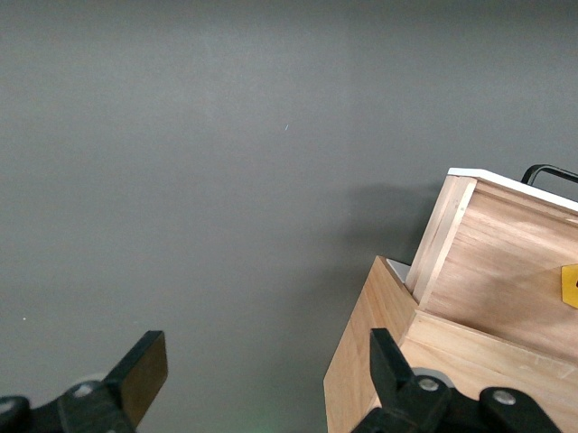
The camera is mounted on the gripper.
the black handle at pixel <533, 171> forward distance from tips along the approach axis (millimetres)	249
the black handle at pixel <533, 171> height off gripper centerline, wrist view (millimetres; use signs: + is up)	97
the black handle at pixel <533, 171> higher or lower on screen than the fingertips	higher
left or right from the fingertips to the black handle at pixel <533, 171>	right
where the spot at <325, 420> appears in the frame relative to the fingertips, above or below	below
